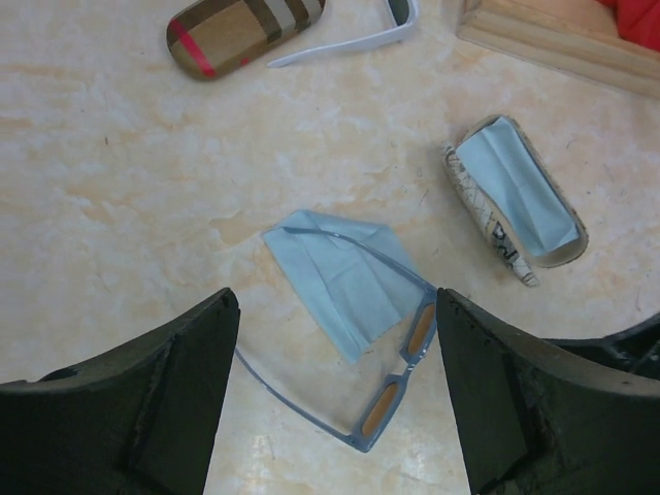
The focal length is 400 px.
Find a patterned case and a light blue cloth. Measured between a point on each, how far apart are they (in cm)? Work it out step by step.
Patterned case: pixel (217, 36), depth ≈ 35.1 cm
Light blue cloth: pixel (356, 298), depth ≈ 36.5 cm
Gap across the image ≈ 26.2 cm
Depth gap = 36.5 − 35.1 = 1.4 cm
Straight-line distance = √(gap across the image² + depth gap²) = √(26.2² + 1.4²) = 26.2 cm
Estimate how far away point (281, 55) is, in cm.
39.6
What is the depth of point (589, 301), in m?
0.412
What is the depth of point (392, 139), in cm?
40.3
